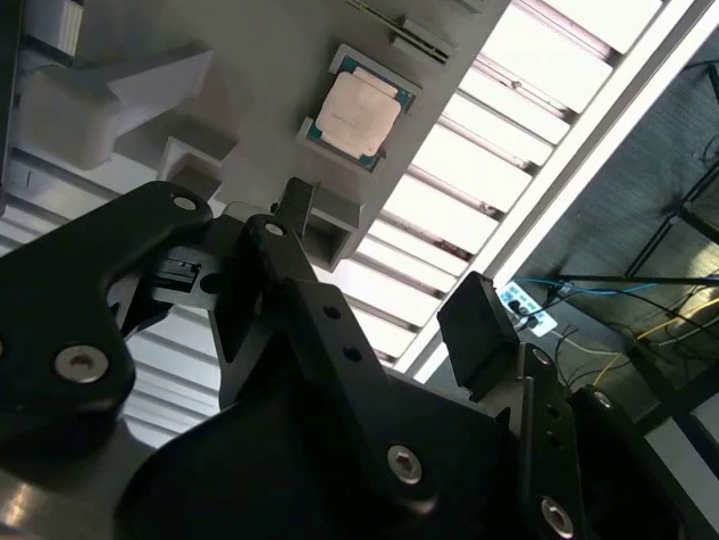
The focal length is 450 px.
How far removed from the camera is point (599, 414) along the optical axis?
0.345ft

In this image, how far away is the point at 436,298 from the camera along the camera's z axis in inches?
14.59

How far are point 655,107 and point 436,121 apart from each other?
1.066 meters

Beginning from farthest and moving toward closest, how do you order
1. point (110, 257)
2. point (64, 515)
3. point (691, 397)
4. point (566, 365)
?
point (566, 365) → point (691, 397) → point (110, 257) → point (64, 515)

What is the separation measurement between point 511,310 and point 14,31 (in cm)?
129.9

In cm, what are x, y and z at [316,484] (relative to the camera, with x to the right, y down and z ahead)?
(-0.6, 3.1, 6.4)

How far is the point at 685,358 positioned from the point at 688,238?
47.3 cm

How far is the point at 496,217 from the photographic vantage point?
0.333 metres

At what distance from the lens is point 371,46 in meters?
0.268

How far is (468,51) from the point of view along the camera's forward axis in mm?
268

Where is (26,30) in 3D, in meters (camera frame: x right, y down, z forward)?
(-0.205, -0.148, 0.272)

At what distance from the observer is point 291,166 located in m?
0.307

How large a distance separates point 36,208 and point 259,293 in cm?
32.8

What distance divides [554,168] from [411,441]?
0.290 m

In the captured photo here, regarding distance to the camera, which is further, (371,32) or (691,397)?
(691,397)

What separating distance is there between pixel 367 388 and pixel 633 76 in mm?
301

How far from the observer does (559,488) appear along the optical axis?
0.238 feet

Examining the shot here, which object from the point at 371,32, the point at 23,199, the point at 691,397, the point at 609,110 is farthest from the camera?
the point at 691,397

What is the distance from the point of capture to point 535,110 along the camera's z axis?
292 mm

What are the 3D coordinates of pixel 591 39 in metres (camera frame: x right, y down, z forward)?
(0.141, -0.141, 0.271)

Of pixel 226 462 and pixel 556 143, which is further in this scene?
pixel 556 143

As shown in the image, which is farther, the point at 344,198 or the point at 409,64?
the point at 344,198

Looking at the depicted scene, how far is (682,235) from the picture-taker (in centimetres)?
122.1
